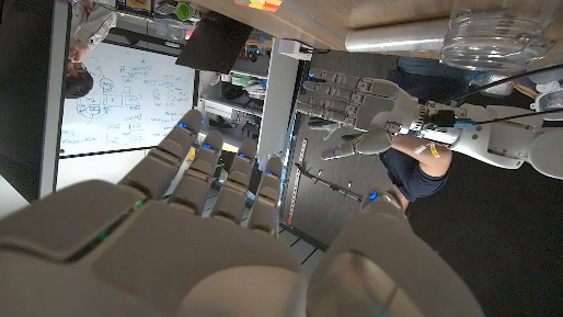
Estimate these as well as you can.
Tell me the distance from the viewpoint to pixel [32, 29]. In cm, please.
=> roughly 40.8 cm
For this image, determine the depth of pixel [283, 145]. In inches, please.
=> roughly 90.2 in
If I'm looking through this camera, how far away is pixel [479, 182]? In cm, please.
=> roughly 164.8 cm
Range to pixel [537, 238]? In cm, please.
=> roughly 154.9 cm
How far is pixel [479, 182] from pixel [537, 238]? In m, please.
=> roughly 0.407 m
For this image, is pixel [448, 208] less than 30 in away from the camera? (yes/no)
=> no
